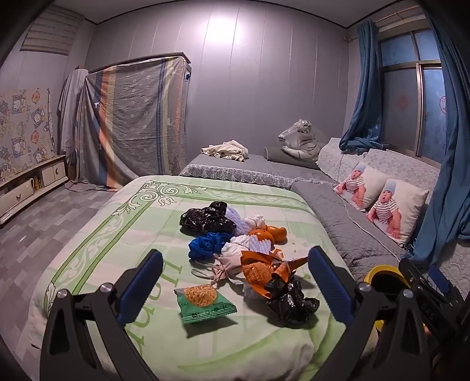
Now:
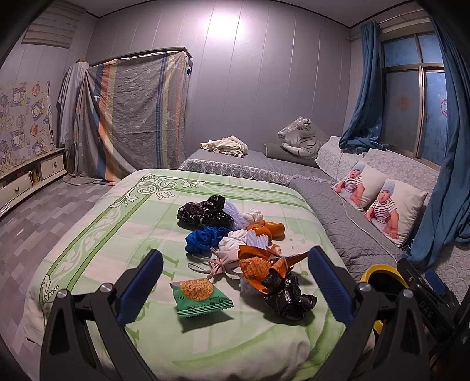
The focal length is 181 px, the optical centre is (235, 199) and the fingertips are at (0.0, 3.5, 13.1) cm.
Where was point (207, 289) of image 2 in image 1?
[211, 294]
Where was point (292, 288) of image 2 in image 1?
[294, 292]
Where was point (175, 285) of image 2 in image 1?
[179, 292]
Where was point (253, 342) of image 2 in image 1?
[257, 346]
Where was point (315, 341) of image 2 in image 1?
[319, 344]
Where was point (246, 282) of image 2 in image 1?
[249, 287]
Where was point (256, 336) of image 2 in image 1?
[260, 340]
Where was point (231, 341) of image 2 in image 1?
[236, 346]
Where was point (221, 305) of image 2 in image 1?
[225, 310]
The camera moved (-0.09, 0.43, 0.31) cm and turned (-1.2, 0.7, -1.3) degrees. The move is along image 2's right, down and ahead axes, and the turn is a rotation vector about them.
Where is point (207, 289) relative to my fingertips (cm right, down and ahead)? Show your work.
Same point in image 1: (211, 294)
Lens distortion: too large to triangulate
Depth by eye ≈ 23.3 cm
Right of the camera ≈ -4.0 cm
Down from the camera ≈ 12.8 cm
From the fingertips = (right, down, depth) - fingertips = (-4.0, 12.8, 23.3) - (0.0, 3.5, 13.1) = (-4.0, 9.3, 10.2) cm
Between the fingers? no
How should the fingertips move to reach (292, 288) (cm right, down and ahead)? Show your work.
Same point in image 1: (294, 292)
Lens distortion: too large to triangulate
Depth by eye ≈ 24.4 cm
Right of the camera ≈ 8.7 cm
Down from the camera ≈ 13.8 cm
From the fingertips = (right, down, depth) - fingertips = (8.7, 13.8, 24.4) - (0.0, 3.5, 13.1) = (8.7, 10.3, 11.3) cm
Between the fingers? no
